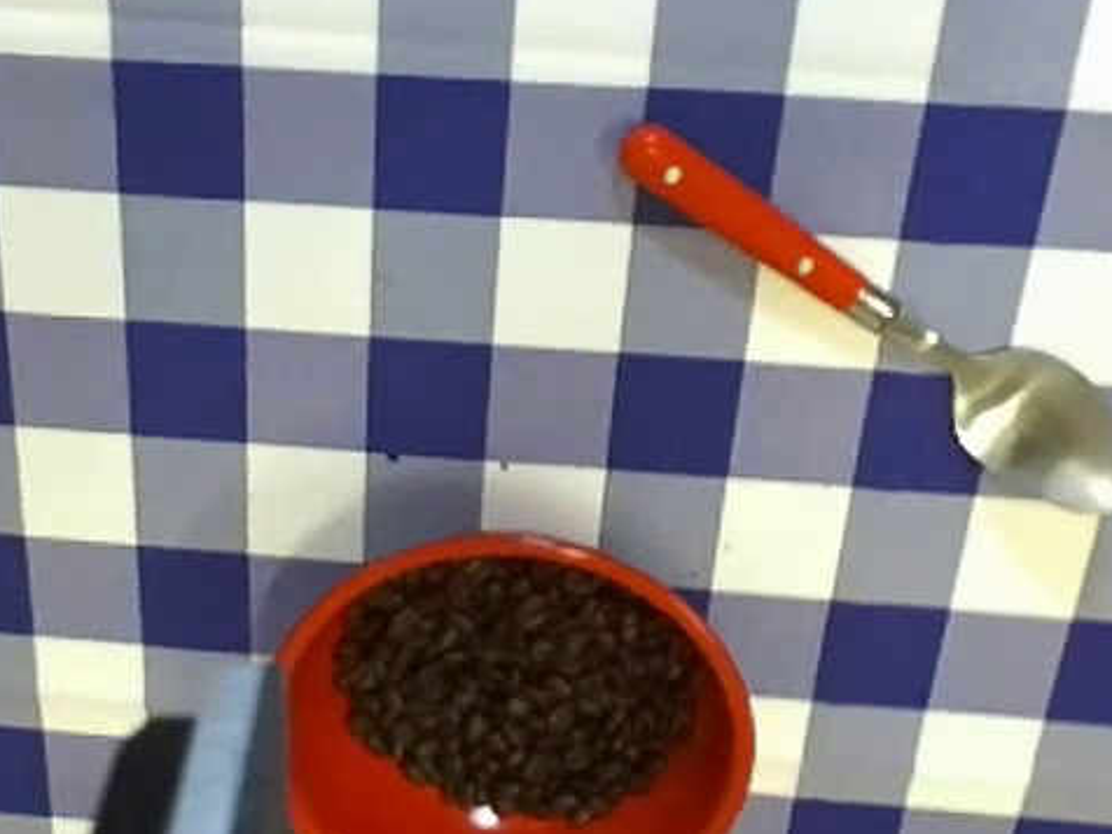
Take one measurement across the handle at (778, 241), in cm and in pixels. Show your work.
Physical span ≈ 10.1 cm
Opposite edges: (624, 138), (890, 316)
Span in the image = sqrt((890 - 624)^2 + (316 - 138)^2) = 320 px
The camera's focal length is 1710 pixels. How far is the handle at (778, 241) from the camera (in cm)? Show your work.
Distance = focal length * physical span / span in the image = 1710 * 10.1 / 320 = 54.0 cm
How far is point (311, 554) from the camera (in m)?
0.607
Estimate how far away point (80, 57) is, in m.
0.529
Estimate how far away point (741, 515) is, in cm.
58.0
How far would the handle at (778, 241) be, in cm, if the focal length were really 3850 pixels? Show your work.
Distance = focal length * physical span / span in the image = 3850 * 10.1 / 320 = 121.5 cm
